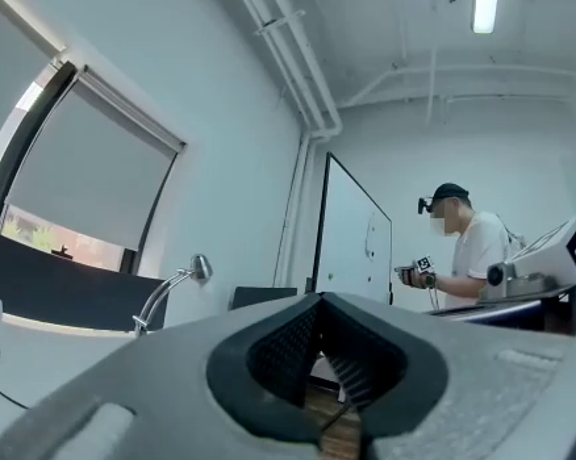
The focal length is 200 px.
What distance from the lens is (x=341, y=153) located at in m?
2.234

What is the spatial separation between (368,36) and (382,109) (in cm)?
98.1

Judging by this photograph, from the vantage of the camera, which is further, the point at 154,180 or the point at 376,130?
the point at 376,130

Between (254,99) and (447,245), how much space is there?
2.152 m

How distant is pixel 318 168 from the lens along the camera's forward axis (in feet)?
7.331

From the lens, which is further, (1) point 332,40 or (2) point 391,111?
(2) point 391,111

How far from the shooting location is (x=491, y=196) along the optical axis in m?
1.335

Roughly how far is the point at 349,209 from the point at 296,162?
4.165ft

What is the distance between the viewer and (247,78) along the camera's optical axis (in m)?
1.327

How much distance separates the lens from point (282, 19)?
0.970m

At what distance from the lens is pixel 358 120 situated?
2266 millimetres

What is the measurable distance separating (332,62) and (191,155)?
2.141 meters

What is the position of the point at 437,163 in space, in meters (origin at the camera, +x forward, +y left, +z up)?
(1.675, -1.596, 0.685)

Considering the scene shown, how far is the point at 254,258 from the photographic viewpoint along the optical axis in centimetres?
157.3

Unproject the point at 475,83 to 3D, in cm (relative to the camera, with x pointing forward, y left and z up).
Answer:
(127.1, -213.8, 166.9)

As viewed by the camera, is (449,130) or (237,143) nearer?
(237,143)

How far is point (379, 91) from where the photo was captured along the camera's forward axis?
6.243 ft
